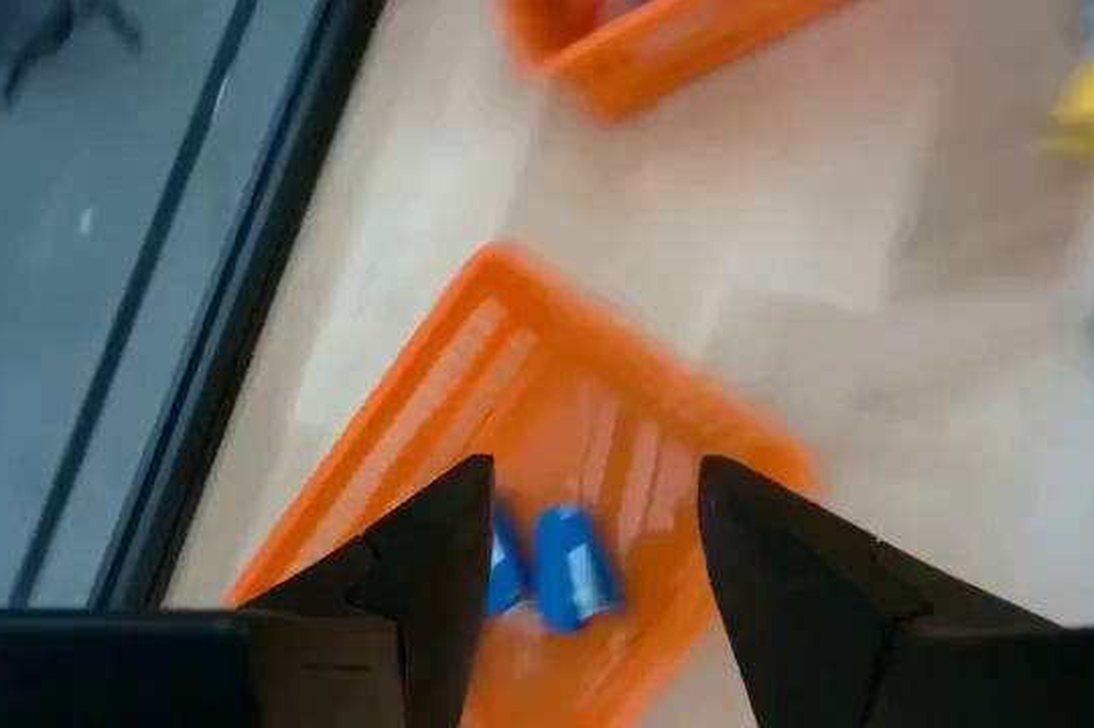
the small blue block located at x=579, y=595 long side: 3.4 centimetres
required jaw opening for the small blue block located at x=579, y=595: 2.4 centimetres
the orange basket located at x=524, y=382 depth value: 24.1 centimetres
